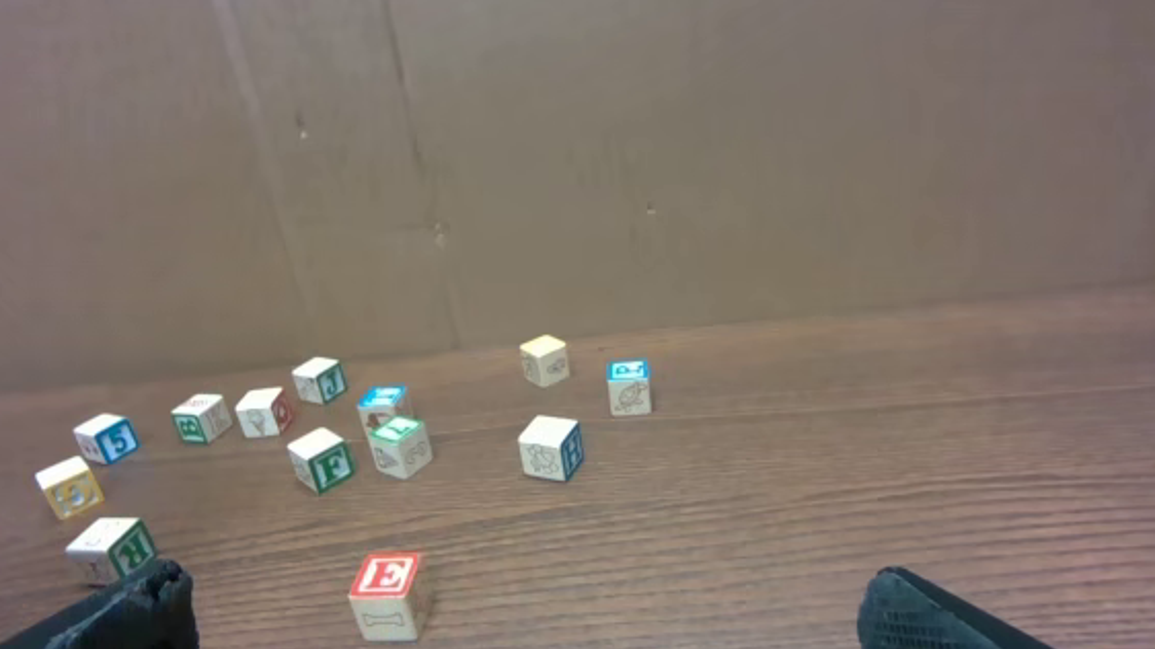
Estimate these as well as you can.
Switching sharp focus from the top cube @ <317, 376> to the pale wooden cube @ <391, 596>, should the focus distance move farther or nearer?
nearer
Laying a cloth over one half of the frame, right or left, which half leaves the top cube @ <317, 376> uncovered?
right
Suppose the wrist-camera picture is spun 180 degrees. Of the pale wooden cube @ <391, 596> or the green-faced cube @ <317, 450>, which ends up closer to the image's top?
the pale wooden cube
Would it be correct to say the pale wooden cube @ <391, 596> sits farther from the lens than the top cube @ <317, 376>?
no
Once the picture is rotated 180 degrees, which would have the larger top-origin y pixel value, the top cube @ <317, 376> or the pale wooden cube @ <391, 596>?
the top cube
